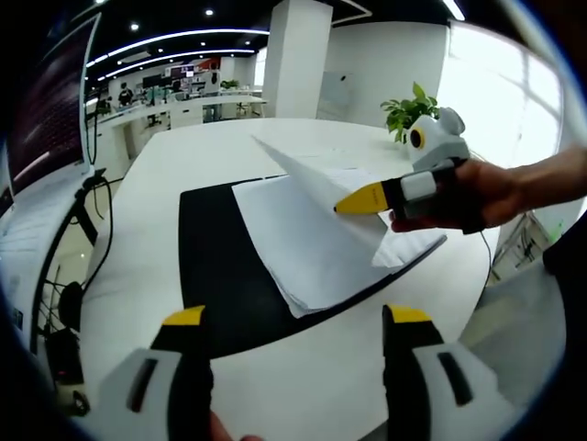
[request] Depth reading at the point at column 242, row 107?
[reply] 466cm
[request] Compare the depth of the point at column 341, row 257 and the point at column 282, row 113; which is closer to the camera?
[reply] the point at column 341, row 257
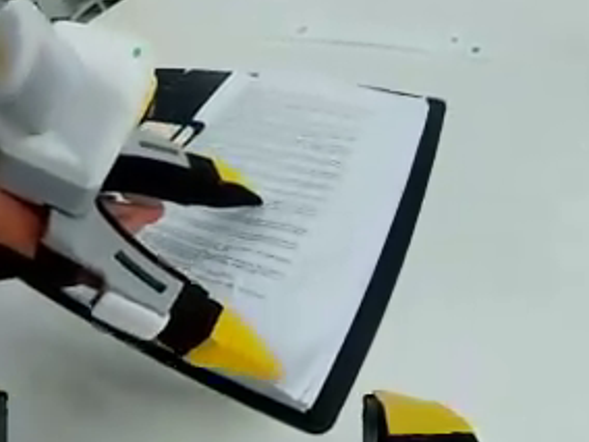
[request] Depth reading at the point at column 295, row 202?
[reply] 32cm
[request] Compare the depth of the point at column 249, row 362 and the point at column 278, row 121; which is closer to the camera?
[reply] the point at column 249, row 362
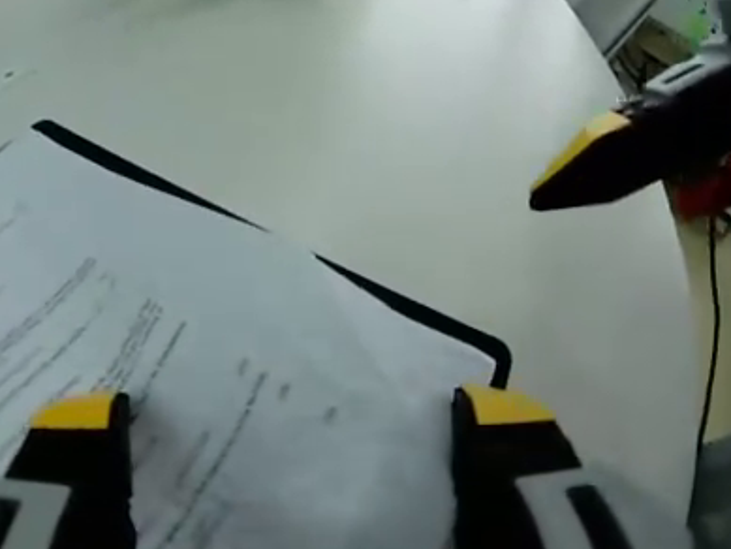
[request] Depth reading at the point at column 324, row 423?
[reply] 12cm
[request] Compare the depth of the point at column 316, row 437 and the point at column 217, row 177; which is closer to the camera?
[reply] the point at column 316, row 437
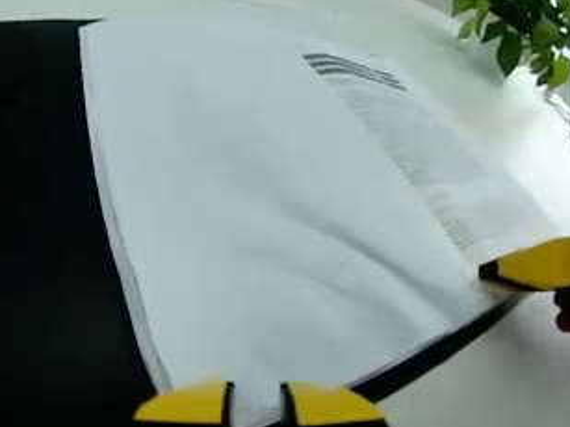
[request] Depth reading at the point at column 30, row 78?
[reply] 19cm
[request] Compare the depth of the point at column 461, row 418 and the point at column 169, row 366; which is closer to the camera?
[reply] the point at column 169, row 366
